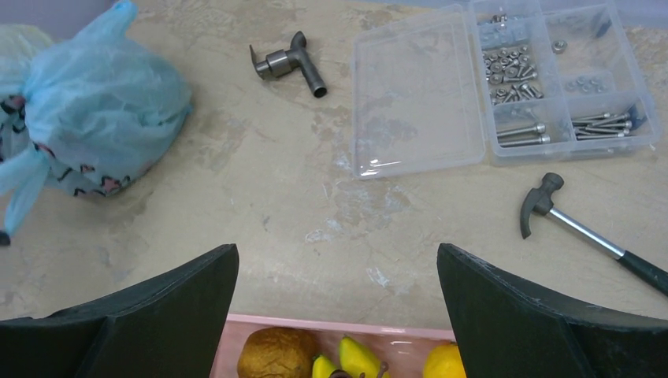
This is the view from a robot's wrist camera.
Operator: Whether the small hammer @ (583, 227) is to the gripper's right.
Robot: Yes
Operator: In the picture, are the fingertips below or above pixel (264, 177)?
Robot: In the picture, the fingertips are below pixel (264, 177).
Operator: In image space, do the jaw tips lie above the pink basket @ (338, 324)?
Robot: Yes.
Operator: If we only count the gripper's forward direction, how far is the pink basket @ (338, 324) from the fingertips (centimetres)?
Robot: About 2.0 centimetres, forward only.
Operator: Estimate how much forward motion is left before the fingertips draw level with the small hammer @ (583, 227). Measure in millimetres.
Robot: Approximately 99 millimetres.
